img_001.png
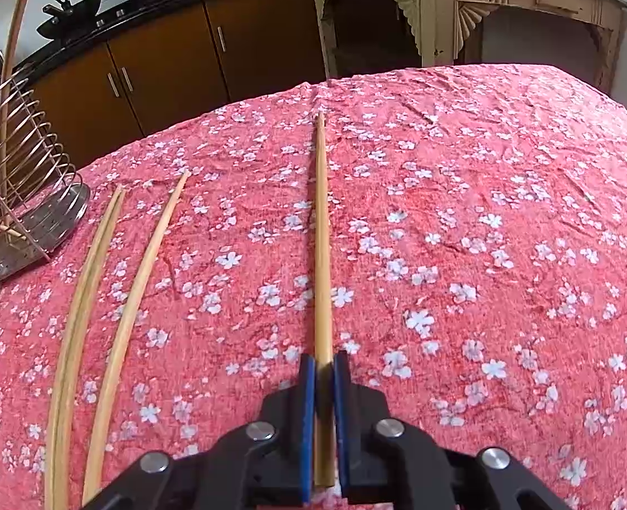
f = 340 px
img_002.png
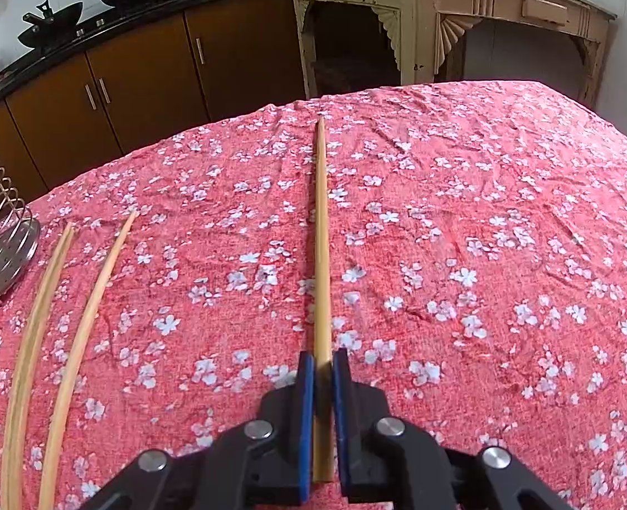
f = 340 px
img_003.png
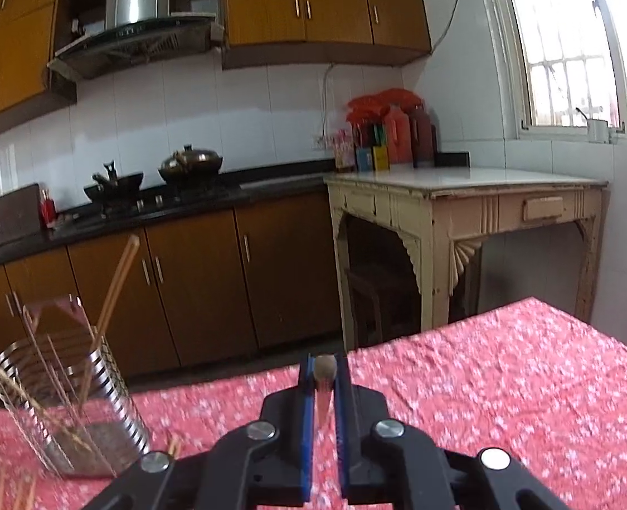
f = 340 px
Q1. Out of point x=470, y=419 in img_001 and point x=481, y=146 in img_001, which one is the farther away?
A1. Point x=481, y=146 in img_001 is further away.

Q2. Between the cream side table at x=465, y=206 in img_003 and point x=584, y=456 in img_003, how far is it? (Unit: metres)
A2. It comes to 0.553 m.

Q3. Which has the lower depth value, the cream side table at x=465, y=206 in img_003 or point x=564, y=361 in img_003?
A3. Point x=564, y=361 in img_003, I think.

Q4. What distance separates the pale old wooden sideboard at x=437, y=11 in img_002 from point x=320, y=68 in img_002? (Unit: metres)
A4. Roughly 0.554 m in a straight line.

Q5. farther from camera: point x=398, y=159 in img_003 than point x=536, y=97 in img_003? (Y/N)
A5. Y.

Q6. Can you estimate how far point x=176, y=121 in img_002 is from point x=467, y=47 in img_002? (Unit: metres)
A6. 1.245 m or so.

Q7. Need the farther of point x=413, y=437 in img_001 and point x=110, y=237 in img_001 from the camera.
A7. Point x=110, y=237 in img_001 is farther.

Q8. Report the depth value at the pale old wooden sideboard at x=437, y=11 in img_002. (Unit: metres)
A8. 0.459 m from the camera.

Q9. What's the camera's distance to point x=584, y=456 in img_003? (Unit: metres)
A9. It's about 0.191 m away.

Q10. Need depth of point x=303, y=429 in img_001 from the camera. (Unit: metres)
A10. About 0.077 m from the camera.

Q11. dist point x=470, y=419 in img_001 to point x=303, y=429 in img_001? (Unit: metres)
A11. It's about 0.062 m.

